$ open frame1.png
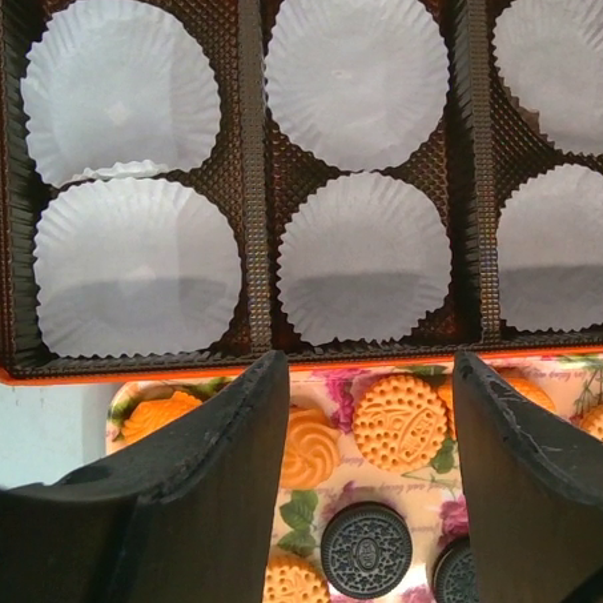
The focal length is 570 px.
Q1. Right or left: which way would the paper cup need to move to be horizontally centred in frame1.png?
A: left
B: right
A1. B

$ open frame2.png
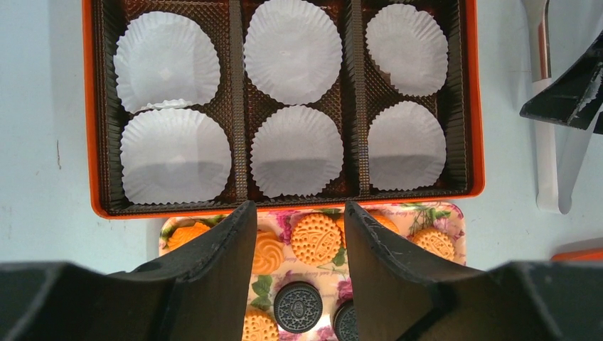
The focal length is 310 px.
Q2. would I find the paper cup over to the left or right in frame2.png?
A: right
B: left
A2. B

